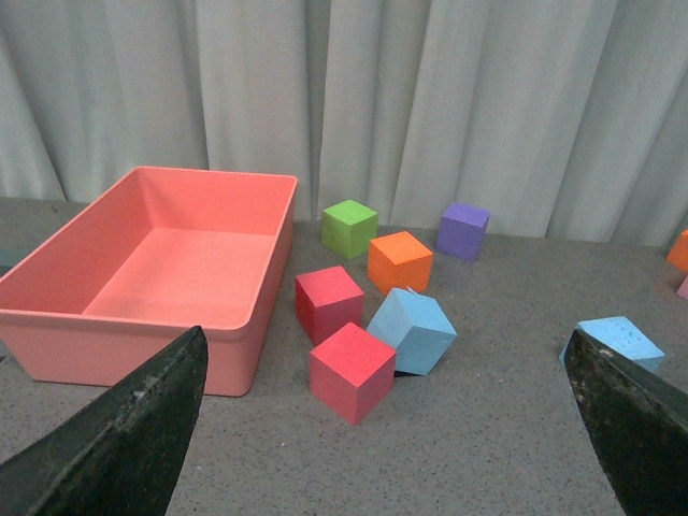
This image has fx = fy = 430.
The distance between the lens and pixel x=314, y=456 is 0.376m.
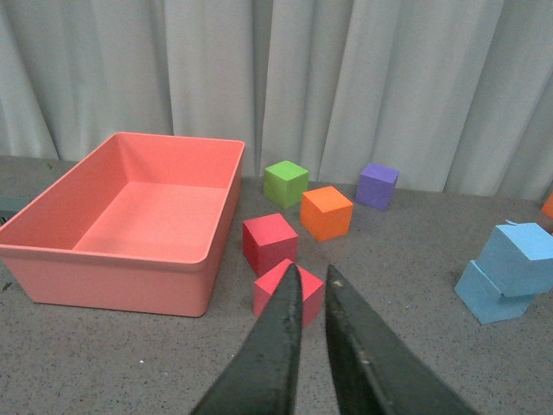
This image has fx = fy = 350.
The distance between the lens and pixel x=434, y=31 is 0.567m.
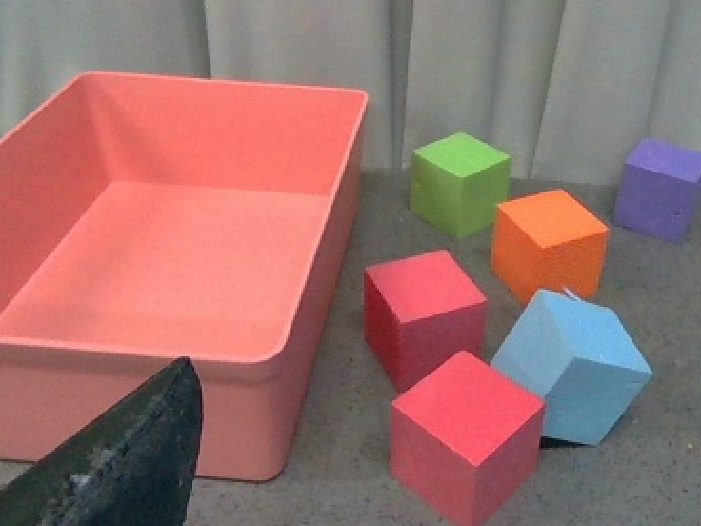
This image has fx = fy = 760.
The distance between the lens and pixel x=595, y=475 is 0.428m.
